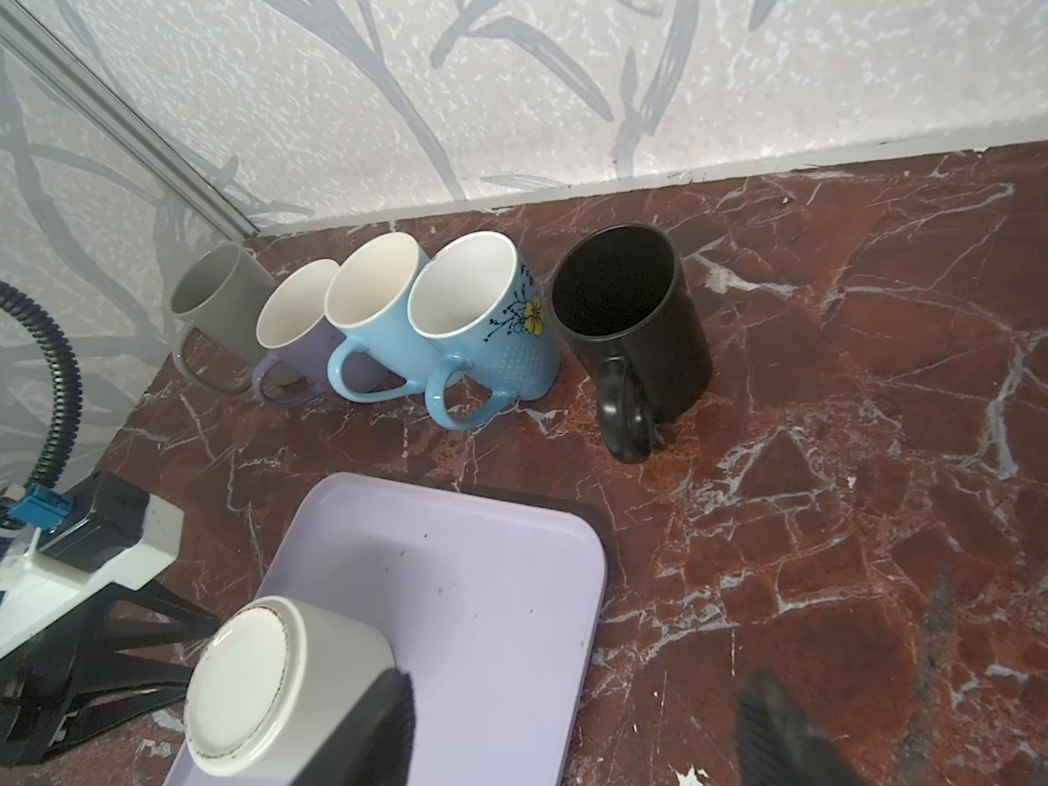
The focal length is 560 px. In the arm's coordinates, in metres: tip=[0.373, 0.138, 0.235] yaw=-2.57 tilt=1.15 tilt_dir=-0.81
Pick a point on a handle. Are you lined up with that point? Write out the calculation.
Handle: at (623, 401)
Going straight down, the gripper lands at: (753, 775)
Error right in the image ~ -0.025 m
Error up in the image ~ 0.157 m
Image right, in the arm's axes = (cos(yaw), sin(yaw)) = (cos(-2.57), sin(-2.57)) = (-0.841, -0.541)
Image up, in the arm's axes = (-sin(yaw), cos(yaw)) = (0.541, -0.841)
Move = error right * image right + error up * image up = -0.025 * (-0.841, -0.541) + 0.157 * (0.541, -0.841) = (0.106, -0.119) m
Goal = tip + move = (0.373, 0.138) + (0.106, -0.119) = (0.479, 0.019) m
Length of the move = sqrt(0.106**2 + (-0.119)**2) = 0.159 m
Lined up (within 0.02 m)? 0.159 >= 0.02, so no
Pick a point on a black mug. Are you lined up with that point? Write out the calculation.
Black mug: at (617, 273)
Going straight down, the gripper lands at: (753, 775)
Error right in the image ~ -0.022 m
Error up in the image ~ 0.246 m
Image right, in the arm's axes = (cos(yaw), sin(yaw)) = (cos(-2.57), sin(-2.57)) = (-0.841, -0.541)
Image up, in the arm's axes = (-sin(yaw), cos(yaw)) = (0.541, -0.841)
Move = error right * image right + error up * image up = -0.022 * (-0.841, -0.541) + 0.246 * (0.541, -0.841) = (0.152, -0.195) m
Goal = tip + move = (0.373, 0.138) + (0.152, -0.195) = (0.525, -0.057) m
Length of the move = sqrt(0.152**2 + (-0.195)**2) = 0.247 m
Lined up (within 0.02 m)? 0.247 >= 0.02, so no
